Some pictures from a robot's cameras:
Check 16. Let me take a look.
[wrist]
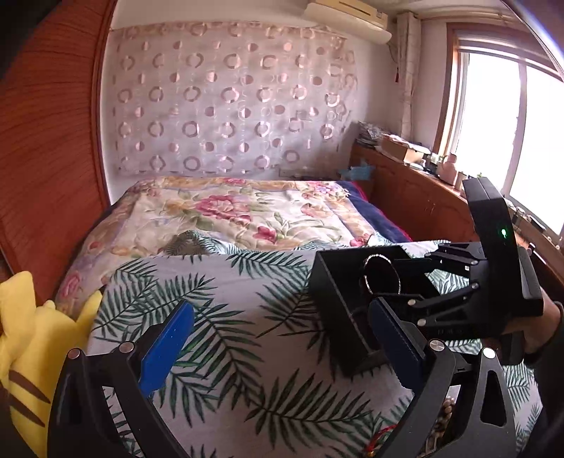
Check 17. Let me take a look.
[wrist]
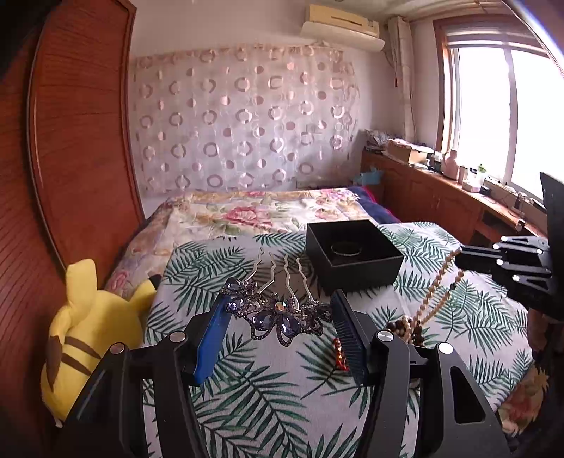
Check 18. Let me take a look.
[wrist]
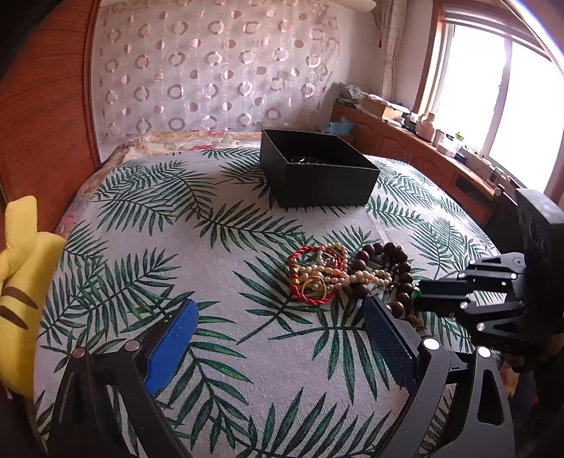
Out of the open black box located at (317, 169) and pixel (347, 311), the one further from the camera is the open black box located at (317, 169).
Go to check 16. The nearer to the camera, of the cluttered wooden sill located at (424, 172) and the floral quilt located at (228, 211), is the floral quilt.
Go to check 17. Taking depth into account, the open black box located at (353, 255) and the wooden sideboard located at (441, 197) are 140.1 centimetres apart.
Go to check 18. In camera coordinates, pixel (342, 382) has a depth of 12.0 centimetres.
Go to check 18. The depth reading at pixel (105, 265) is 15.4 centimetres.
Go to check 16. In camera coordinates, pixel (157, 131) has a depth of 149.4 centimetres.
